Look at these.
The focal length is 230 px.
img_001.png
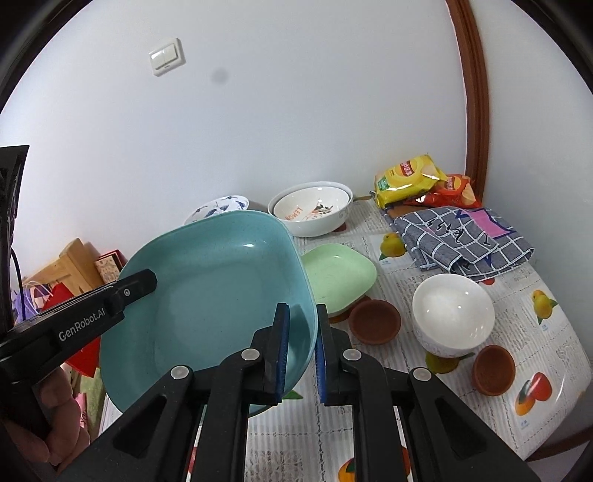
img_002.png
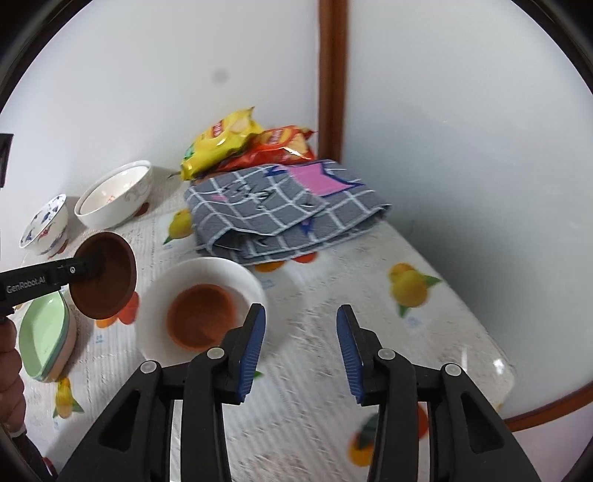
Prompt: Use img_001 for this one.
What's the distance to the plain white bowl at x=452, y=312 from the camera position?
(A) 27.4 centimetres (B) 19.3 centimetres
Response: A

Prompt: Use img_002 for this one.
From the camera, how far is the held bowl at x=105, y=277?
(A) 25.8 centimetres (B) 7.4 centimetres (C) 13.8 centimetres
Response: C

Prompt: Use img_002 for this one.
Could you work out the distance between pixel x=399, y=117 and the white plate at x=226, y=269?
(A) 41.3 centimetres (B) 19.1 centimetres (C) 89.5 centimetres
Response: A

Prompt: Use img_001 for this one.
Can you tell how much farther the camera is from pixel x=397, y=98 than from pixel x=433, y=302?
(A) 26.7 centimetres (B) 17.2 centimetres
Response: B

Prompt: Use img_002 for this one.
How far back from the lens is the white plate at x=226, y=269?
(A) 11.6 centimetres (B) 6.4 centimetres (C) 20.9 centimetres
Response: C

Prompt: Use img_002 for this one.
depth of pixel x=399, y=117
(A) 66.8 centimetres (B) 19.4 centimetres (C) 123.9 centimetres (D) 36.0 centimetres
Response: D

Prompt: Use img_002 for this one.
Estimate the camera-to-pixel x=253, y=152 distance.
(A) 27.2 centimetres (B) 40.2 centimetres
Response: B

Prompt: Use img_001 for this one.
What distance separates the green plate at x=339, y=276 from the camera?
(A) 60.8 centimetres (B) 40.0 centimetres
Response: B

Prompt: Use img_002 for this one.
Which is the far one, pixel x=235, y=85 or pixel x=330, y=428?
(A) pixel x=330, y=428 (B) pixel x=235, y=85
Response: B

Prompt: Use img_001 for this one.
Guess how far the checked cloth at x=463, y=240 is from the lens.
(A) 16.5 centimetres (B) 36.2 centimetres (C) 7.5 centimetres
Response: B

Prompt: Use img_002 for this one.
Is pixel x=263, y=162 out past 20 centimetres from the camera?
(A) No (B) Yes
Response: B

